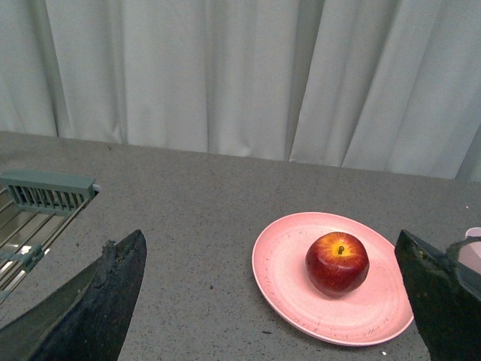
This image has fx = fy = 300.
Question: Which side of the gripper, from the camera's view, would a correct description put the apple on, right or left?
Answer: Right.

Question: If the gripper slid straight sideways into the apple, which side of the apple, as the camera sees it, would not take the hit, left or right?
Answer: Right.

Question: Does the left side of the frame lie nearer to the plate at x=370, y=316 than the right side does?
Answer: No.

